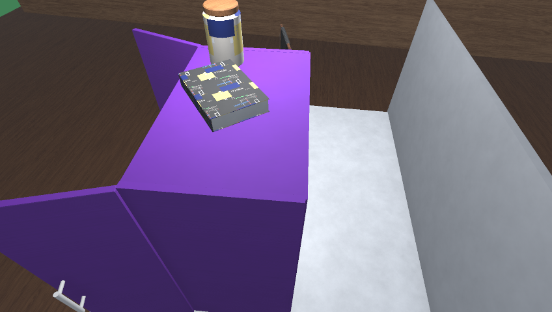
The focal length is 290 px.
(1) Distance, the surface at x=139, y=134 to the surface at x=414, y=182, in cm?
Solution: 234.0
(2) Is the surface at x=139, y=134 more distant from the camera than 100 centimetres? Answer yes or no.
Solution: Yes
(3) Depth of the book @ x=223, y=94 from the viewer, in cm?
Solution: 57.4
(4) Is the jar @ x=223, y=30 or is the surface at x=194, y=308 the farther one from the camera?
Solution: surface at x=194, y=308
